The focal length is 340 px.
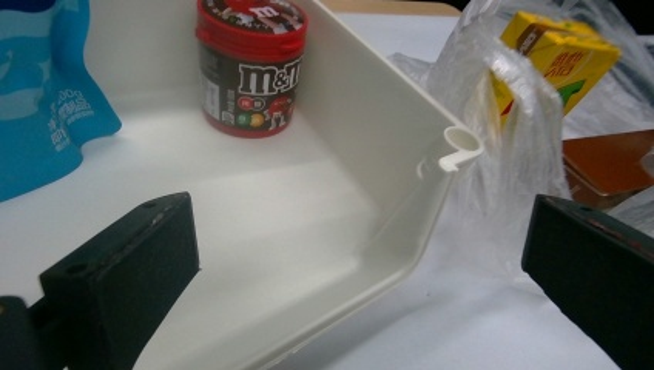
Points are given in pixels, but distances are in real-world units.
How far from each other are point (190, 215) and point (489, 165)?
0.659ft

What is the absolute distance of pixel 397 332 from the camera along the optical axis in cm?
16.8

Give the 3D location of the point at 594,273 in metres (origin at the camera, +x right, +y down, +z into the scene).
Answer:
(0.055, 0.018, 0.069)

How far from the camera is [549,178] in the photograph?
164 millimetres

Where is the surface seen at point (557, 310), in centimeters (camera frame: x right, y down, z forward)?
(13.9, 7.6, 20.1)

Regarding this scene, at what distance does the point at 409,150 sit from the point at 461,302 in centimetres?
9.1

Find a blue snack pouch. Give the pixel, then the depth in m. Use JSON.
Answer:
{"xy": [39, 99], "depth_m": 0.148}

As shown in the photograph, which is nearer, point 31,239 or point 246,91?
point 31,239

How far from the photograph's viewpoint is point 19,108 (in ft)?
0.461

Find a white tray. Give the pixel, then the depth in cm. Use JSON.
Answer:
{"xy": [386, 116], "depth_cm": 18.9}

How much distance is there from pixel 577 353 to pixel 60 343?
0.771 feet

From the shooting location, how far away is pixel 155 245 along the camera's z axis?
73mm

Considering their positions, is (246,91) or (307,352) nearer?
(307,352)

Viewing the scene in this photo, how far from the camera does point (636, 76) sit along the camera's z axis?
1.076 feet

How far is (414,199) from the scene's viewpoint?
15.0 cm

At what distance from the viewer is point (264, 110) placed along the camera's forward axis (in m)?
0.215

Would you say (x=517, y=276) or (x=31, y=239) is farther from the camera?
(x=517, y=276)

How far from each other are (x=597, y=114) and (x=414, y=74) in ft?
0.683

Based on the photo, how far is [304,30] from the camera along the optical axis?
0.653 feet
